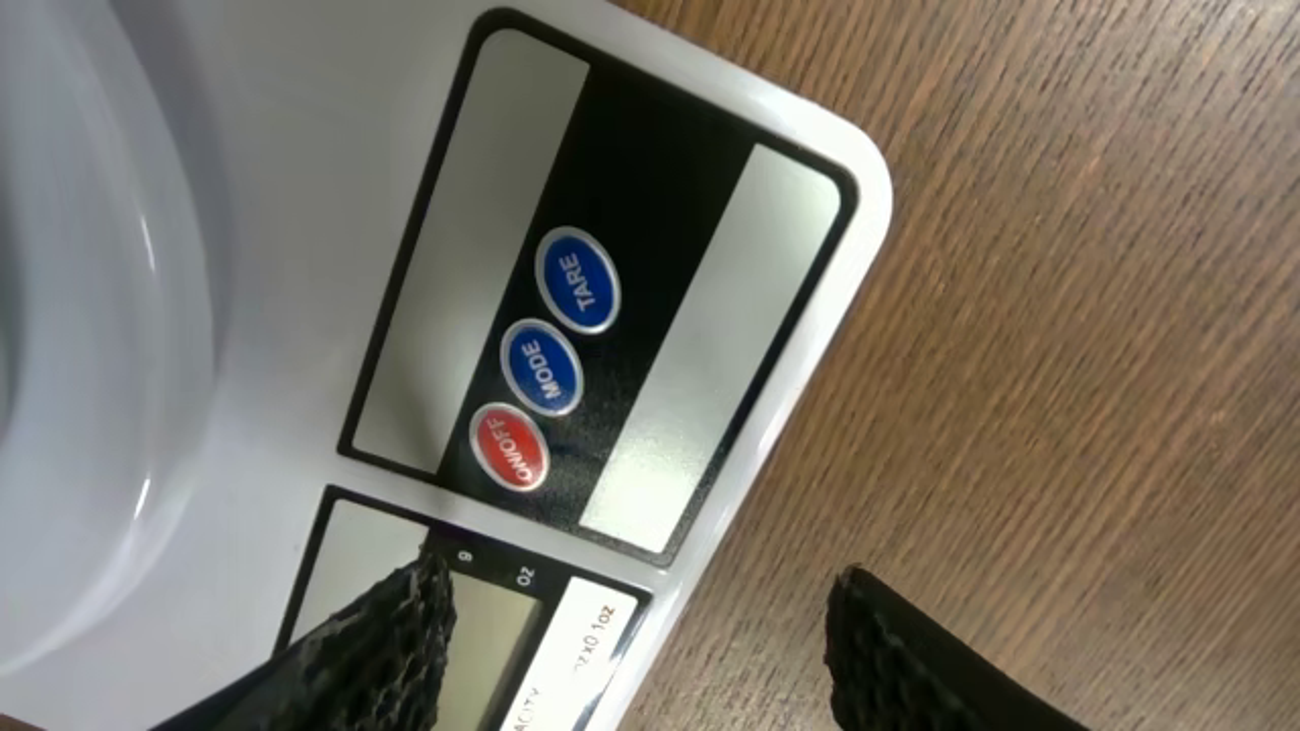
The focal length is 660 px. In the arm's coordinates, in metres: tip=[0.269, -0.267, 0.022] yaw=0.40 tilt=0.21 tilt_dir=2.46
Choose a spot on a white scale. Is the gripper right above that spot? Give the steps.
White scale: at (498, 234)
Where the gripper would land: (654, 547)
Gap right in the picture ≈ -0.022 m
Gap up in the picture ≈ 0.051 m
Picture right, in the arm's axes = (cos(yaw), sin(yaw)) = (cos(0.40), sin(0.40)) = (0.921, 0.389)
Picture up, in the arm's axes = (-sin(yaw), cos(yaw)) = (-0.389, 0.921)
Move = gap right * picture right + gap up * picture up = -0.022 * (0.921, 0.389) + 0.051 * (-0.389, 0.921) = (-0.040, 0.038) m
New position = tip + move = (0.269, -0.267) + (-0.040, 0.038) = (0.229, -0.229) m
Distance to move = sqrt((-0.040)^2 + 0.038^2) = 0.055 m
Lined up (within 0.02 m)? 0.055 >= 0.02, so no
